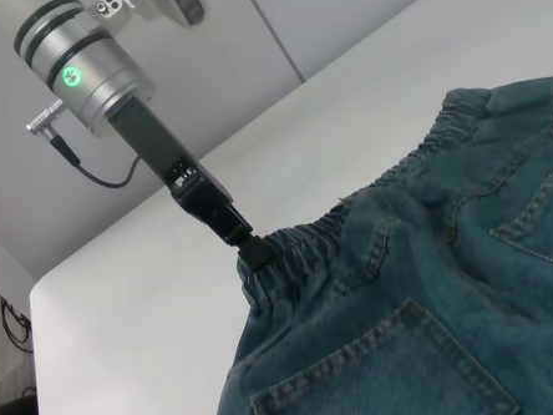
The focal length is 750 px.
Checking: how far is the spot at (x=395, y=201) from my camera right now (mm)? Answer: ~529 mm
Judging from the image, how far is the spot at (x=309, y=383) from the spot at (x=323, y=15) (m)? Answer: ~0.581 m
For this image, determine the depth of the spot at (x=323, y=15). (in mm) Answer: ~915 mm
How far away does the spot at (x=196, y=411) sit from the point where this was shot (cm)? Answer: ~50.5 cm
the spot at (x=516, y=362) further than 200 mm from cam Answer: yes
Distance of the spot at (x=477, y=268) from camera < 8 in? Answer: no
